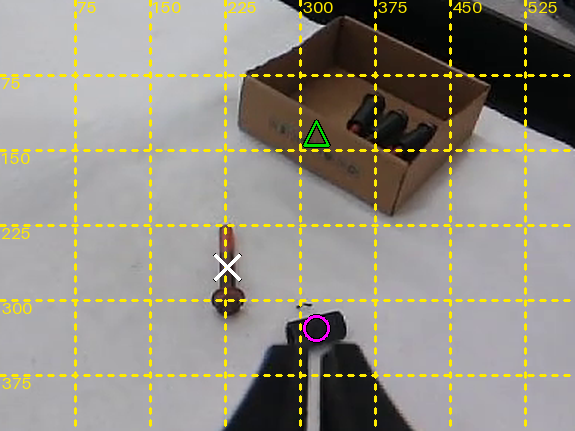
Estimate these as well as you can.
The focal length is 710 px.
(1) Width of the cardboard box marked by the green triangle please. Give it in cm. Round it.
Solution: 17 cm
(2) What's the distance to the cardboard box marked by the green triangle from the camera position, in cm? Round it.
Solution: 55 cm
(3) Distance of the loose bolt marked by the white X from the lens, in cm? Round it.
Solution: 47 cm
